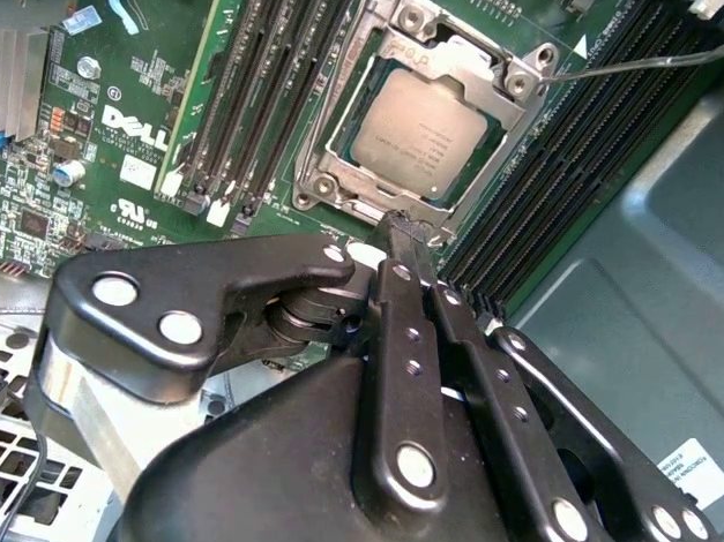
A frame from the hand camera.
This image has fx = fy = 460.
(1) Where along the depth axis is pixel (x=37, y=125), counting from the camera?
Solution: around 7.1 in
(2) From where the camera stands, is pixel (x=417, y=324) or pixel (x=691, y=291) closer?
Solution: pixel (x=417, y=324)
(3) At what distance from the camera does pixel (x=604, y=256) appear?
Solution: around 7.6 in
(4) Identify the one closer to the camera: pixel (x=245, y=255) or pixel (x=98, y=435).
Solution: pixel (x=98, y=435)
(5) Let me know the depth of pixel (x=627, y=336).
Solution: around 6.5 in
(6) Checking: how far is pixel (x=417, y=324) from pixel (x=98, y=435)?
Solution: around 2.4 in
